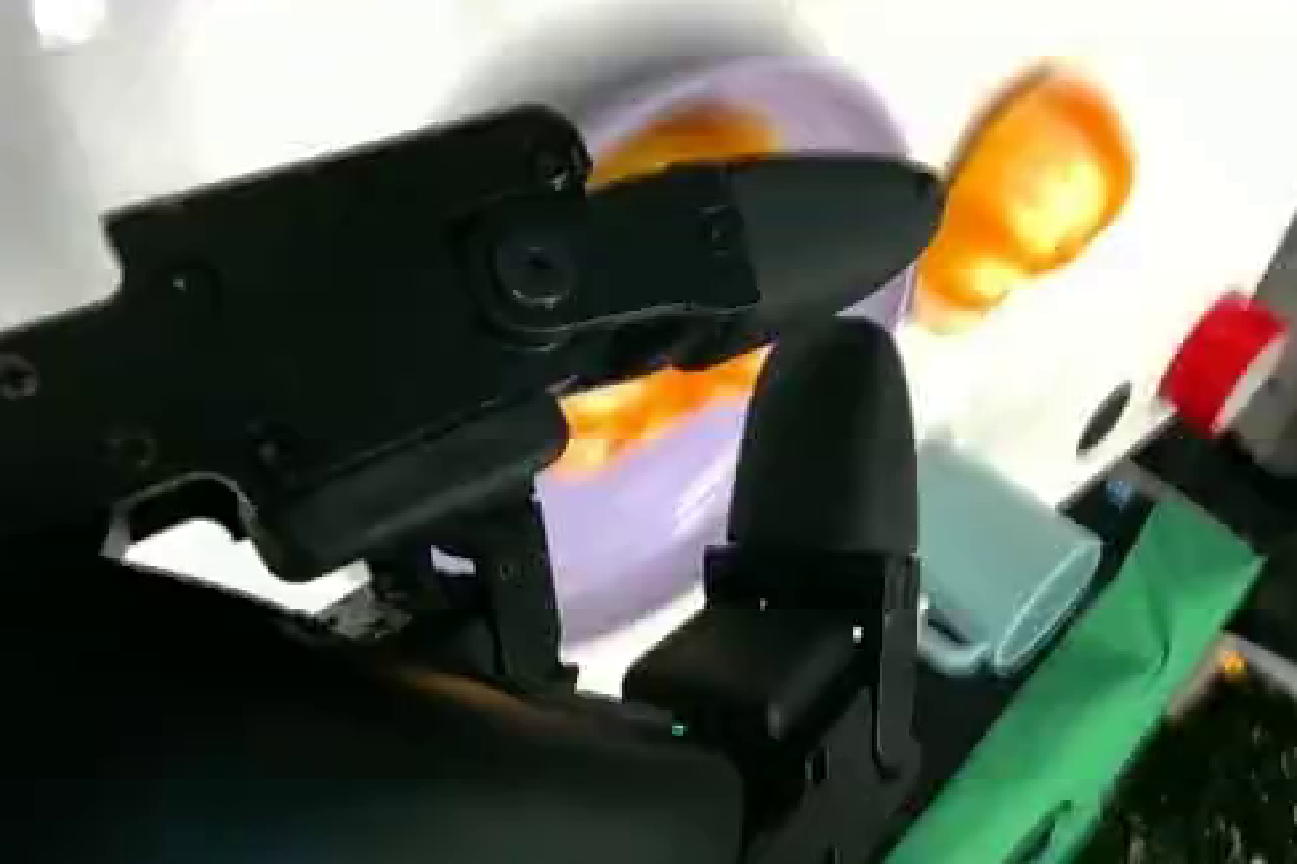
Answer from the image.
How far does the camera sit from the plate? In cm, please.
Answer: 35.3
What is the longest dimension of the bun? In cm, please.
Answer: 10.2
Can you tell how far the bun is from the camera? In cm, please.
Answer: 36.7
